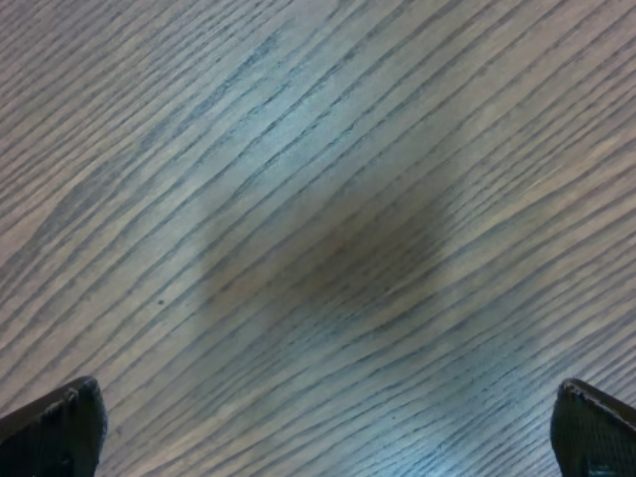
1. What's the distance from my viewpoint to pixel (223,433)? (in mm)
About 217 mm.
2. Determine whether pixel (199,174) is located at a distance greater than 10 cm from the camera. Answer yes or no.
yes
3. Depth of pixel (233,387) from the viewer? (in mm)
214 mm from the camera.
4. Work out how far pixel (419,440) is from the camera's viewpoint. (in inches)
8.5 in, roughly.
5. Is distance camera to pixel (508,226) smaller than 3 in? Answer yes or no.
no
